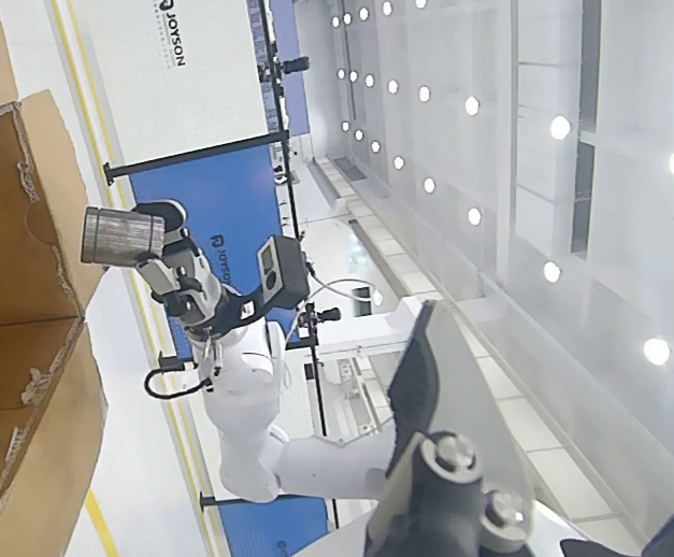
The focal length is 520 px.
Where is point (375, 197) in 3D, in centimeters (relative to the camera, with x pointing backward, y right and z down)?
(-870.0, 58.1, -127.8)

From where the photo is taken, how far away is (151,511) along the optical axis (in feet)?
10.174

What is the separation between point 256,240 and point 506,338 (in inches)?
192.33

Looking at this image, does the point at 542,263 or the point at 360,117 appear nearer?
the point at 542,263

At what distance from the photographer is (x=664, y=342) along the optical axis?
5.587 m

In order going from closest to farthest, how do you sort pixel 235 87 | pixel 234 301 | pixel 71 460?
pixel 71 460 < pixel 234 301 < pixel 235 87

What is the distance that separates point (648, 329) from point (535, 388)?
1.632 meters

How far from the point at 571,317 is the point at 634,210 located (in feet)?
4.585

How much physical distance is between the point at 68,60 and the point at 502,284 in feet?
20.050

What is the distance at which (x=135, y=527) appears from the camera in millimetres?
2797

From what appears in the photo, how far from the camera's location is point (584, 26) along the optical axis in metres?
5.773

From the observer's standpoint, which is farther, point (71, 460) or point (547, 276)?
point (547, 276)

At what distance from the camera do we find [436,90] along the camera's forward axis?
785.0 cm

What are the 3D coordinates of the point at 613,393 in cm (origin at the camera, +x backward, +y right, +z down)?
(-619.2, 276.7, 118.1)

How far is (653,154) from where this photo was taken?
535.6 cm

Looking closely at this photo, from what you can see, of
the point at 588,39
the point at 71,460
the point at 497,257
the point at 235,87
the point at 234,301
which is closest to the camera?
the point at 71,460

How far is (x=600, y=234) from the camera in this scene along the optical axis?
19.893ft

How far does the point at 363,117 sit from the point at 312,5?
73.56 inches

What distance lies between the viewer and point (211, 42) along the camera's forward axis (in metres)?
2.756

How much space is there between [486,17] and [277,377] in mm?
7121

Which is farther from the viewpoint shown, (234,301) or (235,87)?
(235,87)

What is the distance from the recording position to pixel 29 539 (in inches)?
12.08

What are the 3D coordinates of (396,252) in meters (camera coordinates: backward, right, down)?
(-8.387, 0.852, -0.394)
